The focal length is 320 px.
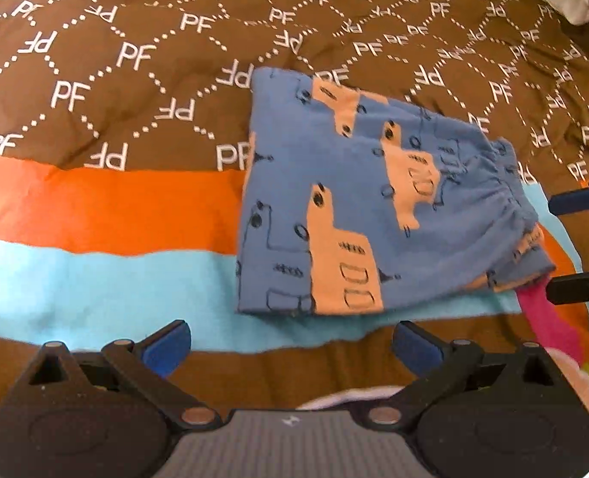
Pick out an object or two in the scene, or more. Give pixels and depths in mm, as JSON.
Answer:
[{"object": "blue pants", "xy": [356, 205], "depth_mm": 185}, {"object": "bedspread", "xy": [116, 77], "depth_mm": 215}]

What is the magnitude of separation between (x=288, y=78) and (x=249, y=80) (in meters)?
0.069

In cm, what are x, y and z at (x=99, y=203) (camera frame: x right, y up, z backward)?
(-13.2, 2.4, -18.5)

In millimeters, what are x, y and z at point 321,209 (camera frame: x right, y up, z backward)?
(15, 16, -177)

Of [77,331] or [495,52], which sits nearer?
[77,331]

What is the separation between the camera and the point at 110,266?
16.6 cm

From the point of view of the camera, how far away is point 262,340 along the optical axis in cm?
16.5

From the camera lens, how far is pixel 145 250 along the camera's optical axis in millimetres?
178

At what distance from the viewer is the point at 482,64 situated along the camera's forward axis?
295mm

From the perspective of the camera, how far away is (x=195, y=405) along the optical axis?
6.2 centimetres

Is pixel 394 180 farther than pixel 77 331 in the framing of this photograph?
Yes

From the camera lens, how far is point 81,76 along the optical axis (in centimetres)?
19.6

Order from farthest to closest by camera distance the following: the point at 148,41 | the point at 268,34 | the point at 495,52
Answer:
the point at 495,52 > the point at 268,34 > the point at 148,41

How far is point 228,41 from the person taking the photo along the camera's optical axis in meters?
0.259

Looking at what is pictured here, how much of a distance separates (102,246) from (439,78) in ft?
1.084

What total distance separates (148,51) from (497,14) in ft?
1.605

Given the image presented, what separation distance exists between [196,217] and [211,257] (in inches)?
1.26

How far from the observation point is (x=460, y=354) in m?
0.082
